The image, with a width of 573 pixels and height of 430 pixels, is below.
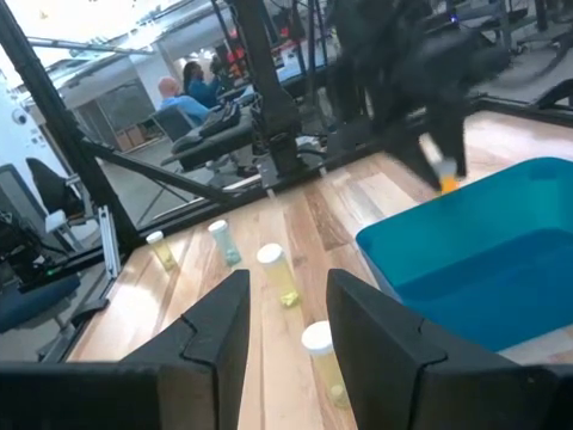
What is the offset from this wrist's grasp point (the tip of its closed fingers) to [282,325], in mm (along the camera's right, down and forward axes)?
(-6, 92, 281)

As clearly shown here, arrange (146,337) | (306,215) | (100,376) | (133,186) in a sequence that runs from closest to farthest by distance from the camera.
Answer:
(100,376) → (146,337) → (306,215) → (133,186)

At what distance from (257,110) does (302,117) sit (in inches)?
3.39

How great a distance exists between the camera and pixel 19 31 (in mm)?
614

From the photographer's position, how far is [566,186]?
1.156 feet

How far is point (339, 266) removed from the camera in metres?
0.45

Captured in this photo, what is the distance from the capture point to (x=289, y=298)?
421 mm

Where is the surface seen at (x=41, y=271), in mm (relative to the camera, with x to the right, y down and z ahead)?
(-535, 124, 801)

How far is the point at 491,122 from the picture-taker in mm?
668

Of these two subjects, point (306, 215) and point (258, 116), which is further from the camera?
point (258, 116)

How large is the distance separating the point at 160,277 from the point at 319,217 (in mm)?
267

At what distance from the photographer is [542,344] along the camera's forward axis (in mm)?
275

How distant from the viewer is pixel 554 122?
57.6 centimetres

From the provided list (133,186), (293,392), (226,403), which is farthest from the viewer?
(133,186)

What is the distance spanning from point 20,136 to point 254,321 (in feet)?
12.26

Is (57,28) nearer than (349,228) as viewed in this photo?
No

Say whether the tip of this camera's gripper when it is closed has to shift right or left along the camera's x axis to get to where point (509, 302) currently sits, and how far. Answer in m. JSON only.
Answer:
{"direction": "right", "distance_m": 0.141}

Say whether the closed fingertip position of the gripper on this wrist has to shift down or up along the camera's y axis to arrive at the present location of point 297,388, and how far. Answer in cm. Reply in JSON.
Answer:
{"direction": "down", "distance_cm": 12.0}

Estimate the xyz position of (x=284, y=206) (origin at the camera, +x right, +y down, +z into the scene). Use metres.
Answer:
(-0.004, -0.015, 0.677)

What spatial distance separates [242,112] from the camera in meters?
1.42

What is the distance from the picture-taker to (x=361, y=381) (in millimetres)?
83

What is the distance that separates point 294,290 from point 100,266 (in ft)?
1.60

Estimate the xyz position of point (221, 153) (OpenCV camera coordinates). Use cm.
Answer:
(-22.3, -21.0, 131.6)

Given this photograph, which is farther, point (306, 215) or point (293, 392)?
point (306, 215)

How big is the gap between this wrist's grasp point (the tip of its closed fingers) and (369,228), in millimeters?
261

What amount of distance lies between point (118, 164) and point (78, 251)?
226mm

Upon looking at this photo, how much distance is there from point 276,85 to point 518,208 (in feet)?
1.41
